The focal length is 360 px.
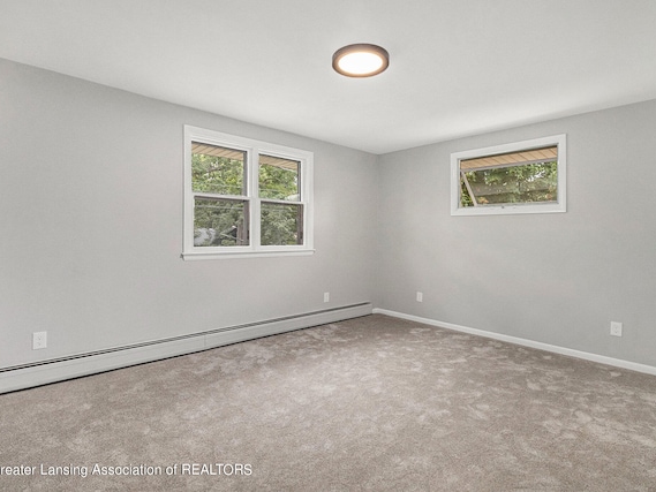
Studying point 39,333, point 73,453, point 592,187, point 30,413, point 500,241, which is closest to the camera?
point 73,453

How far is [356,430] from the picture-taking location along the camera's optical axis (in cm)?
218

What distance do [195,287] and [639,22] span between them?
154 inches

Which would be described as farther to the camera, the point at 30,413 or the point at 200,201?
the point at 200,201

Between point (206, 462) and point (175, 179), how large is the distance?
2.56m

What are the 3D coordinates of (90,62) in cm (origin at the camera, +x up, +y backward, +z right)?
(137, -263, -178)

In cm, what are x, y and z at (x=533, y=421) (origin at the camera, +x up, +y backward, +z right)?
(-113, -232, 132)

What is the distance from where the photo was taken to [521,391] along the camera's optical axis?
9.10ft

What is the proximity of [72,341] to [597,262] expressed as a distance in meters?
4.82

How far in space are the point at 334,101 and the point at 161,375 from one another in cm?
289

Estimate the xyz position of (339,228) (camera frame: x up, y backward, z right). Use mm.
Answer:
(246, -5039, 159)

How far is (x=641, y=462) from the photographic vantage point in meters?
1.91

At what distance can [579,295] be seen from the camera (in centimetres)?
365

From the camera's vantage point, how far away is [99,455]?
74.0 inches

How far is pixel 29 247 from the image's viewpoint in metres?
2.67

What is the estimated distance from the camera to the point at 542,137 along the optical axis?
389 centimetres

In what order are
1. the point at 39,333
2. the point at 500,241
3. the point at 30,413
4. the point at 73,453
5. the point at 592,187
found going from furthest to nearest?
the point at 500,241
the point at 592,187
the point at 39,333
the point at 30,413
the point at 73,453

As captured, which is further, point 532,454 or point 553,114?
point 553,114

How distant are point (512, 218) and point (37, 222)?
4590 millimetres

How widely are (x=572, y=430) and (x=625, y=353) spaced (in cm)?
173

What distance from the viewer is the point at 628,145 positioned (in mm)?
3355

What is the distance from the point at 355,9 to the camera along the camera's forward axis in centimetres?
202

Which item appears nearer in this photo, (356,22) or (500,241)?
(356,22)
